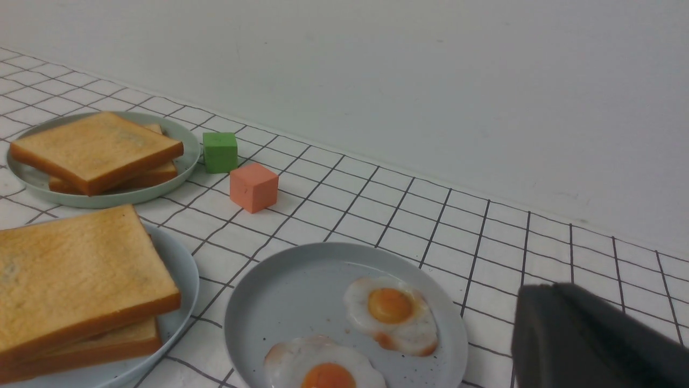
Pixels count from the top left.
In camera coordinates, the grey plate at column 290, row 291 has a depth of 17 in.
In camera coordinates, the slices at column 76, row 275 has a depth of 14 in.
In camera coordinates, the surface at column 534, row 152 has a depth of 22 in.
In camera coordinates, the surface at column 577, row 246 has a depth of 21 in.
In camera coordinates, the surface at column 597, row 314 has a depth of 4 in.
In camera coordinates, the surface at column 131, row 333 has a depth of 13 in.
